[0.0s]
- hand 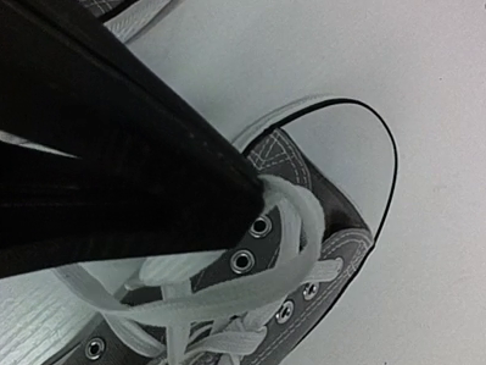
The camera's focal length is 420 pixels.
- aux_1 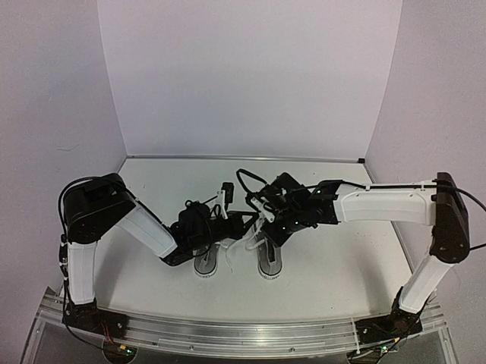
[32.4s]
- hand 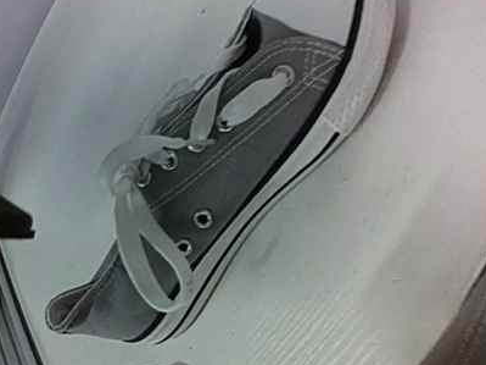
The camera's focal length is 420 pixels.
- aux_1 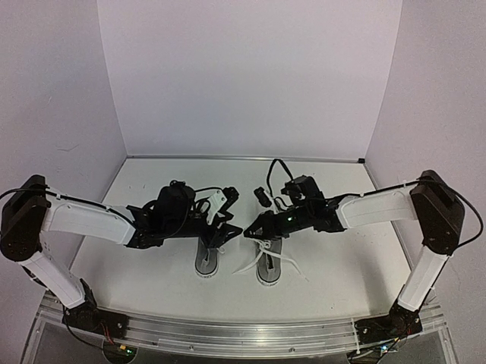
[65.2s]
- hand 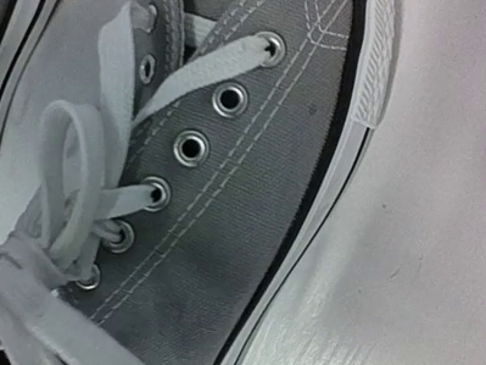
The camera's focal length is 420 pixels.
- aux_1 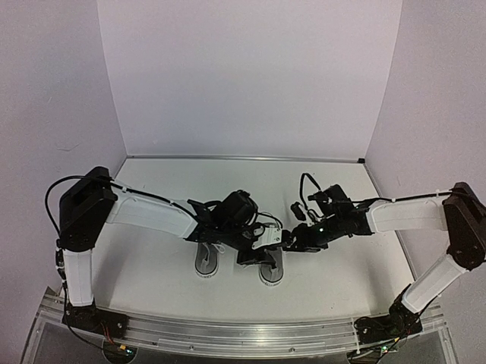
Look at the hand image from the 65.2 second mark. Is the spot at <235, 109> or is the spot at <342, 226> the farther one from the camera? The spot at <342, 226>
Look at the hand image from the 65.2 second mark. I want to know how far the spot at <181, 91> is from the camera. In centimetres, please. 10.6 cm
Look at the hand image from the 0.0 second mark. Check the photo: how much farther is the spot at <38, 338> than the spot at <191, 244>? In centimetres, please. 9.5 cm
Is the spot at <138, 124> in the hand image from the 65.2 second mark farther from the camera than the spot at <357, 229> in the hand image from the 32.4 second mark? No
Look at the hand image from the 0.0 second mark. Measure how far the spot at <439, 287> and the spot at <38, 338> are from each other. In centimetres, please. 23.8 cm
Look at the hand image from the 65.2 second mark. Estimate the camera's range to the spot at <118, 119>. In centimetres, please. 10.2 cm
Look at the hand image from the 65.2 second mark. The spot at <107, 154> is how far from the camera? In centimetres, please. 10.5 cm
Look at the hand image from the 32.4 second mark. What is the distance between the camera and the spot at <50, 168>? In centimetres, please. 39.6 cm
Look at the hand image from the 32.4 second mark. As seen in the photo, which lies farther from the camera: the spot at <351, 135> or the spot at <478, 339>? The spot at <351, 135>
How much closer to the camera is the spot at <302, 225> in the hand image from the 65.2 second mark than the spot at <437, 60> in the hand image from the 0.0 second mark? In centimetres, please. 15.8 cm
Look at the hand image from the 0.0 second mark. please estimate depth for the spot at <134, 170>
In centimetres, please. 6.3 cm
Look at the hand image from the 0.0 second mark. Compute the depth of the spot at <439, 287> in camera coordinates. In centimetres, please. 24.9 cm
